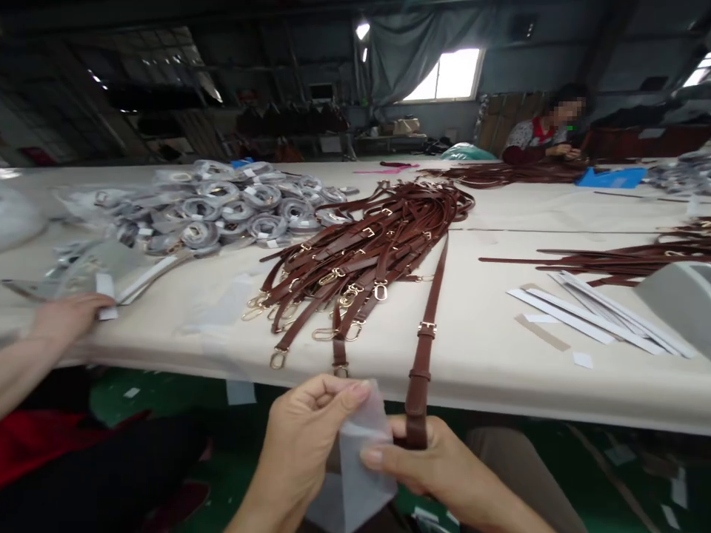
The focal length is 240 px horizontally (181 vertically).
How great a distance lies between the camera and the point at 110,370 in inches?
47.10

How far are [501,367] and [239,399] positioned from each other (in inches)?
19.37

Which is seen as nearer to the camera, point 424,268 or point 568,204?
point 424,268

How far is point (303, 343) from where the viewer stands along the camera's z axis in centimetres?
41.5

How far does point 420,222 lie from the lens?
2.169ft

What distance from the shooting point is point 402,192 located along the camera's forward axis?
0.994 meters

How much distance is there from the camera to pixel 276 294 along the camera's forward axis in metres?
0.512

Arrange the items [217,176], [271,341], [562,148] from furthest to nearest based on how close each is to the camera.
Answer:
1. [562,148]
2. [217,176]
3. [271,341]

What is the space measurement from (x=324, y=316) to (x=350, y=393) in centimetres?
22.7

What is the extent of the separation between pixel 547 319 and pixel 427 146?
6084 millimetres

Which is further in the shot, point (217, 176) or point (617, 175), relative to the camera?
point (617, 175)

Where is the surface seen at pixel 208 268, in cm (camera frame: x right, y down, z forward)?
(-35.2, 0.5, 61.0)

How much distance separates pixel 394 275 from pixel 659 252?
66.1cm

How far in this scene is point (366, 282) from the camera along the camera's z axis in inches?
18.88

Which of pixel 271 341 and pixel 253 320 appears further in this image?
pixel 253 320

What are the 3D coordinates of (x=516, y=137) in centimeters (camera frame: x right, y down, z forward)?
(98.6, -104.9, 135.1)

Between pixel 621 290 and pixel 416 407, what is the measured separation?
0.535 metres

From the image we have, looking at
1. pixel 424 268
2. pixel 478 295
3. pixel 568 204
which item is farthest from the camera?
pixel 568 204

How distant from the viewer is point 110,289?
0.569m

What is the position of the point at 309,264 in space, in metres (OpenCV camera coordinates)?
(-0.098, -0.005, 0.532)

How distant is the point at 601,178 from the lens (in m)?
0.936

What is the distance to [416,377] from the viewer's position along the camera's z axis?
0.269m

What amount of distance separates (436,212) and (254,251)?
55.5 cm
